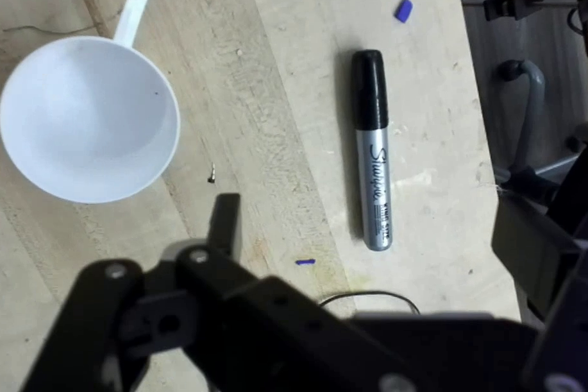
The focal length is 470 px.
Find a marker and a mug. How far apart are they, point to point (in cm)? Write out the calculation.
Marker: at (368, 62), depth: about 29.4 cm
Mug: at (88, 105), depth: about 26.9 cm
Gap across the image: about 16.7 cm
Depth gap = 29.4 - 26.9 = 2.5 cm
Total distance = sqrt(gap across the image^2 + depth gap^2) = sqrt(16.7^2 + 2.5^2) = 16.9 cm
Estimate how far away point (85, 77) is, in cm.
26.1
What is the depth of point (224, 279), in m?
0.10
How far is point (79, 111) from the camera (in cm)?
27.0
